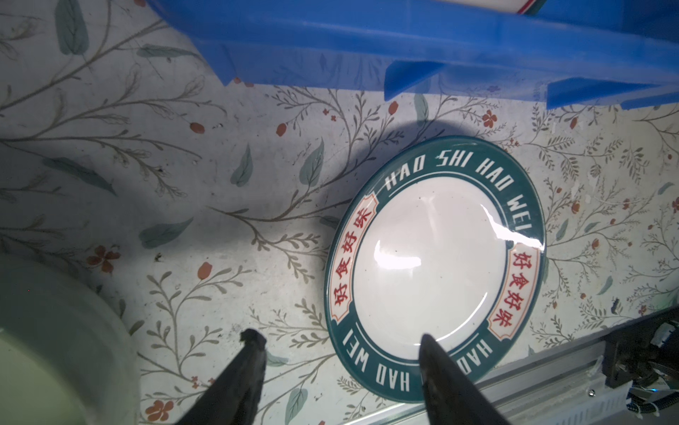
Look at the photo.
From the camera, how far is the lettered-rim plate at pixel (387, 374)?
19.1 centimetres.
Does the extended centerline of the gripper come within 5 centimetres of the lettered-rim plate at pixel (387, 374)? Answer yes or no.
No.
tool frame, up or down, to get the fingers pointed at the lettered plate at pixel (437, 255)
Down.
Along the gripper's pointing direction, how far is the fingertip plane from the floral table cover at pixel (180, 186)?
7.7 centimetres.
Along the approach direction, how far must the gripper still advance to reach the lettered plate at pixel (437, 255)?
10.2 centimetres.
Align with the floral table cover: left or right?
Left.
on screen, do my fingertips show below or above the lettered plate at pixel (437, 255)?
Below.
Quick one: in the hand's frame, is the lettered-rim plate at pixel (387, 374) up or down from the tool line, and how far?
10.6 centimetres down.
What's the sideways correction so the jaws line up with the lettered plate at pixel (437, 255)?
8.4 centimetres right.
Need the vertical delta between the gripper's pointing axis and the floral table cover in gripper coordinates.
3.5 centimetres up.
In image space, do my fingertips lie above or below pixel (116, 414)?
Above.
